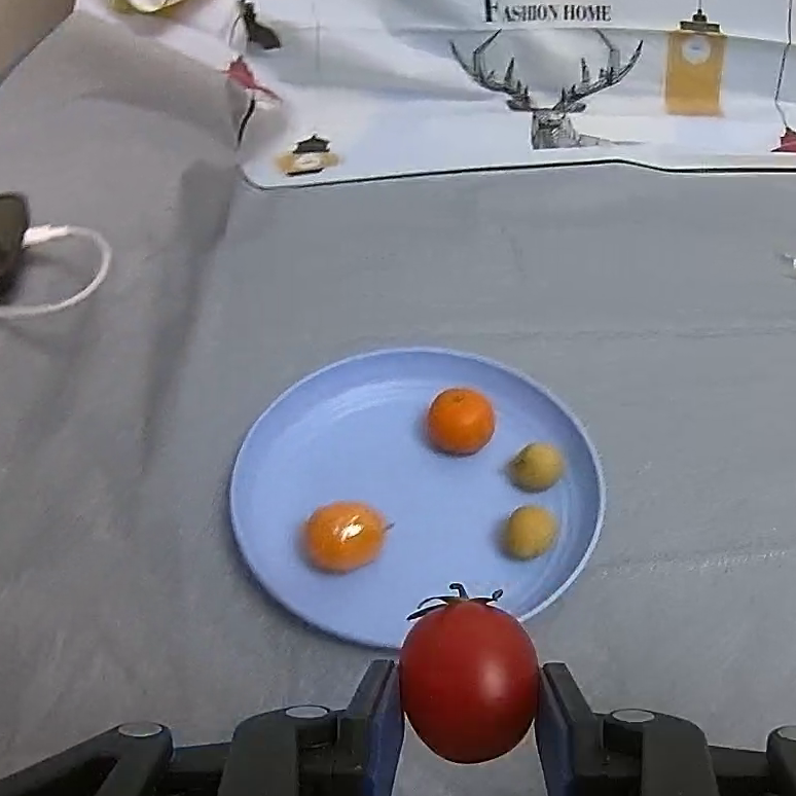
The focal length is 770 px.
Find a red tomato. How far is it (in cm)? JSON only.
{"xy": [469, 683], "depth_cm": 13.4}
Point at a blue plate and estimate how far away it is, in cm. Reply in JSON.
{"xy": [330, 446], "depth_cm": 43.4}
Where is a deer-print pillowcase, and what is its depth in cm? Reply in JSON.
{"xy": [598, 76], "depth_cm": 67.8}
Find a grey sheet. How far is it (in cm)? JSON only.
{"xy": [700, 446], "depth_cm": 46.3}
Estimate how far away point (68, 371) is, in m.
0.339
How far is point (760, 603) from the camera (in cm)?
39.7
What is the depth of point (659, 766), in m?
0.089
